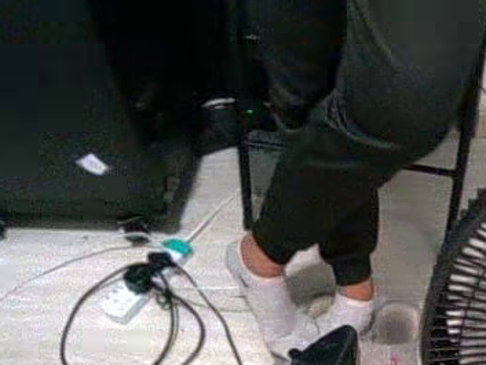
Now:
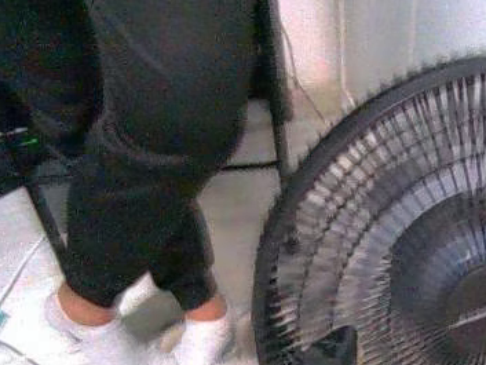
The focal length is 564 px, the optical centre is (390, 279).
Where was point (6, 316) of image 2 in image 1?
[193, 251]
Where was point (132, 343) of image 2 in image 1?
[287, 301]
